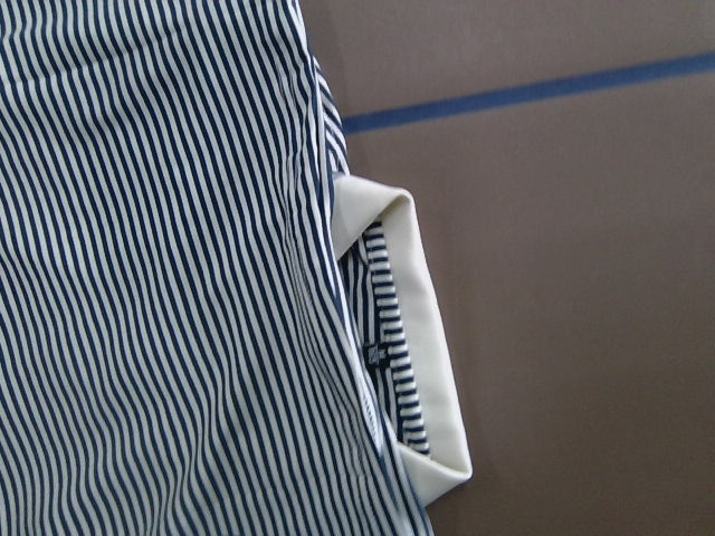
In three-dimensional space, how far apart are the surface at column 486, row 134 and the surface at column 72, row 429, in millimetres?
284 millimetres
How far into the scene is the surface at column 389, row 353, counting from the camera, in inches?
10.8 inches
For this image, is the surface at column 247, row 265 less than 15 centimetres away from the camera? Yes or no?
no
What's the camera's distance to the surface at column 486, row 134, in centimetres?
28.2 centimetres
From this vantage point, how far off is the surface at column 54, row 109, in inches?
11.2 inches
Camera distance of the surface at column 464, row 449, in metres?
0.272 metres
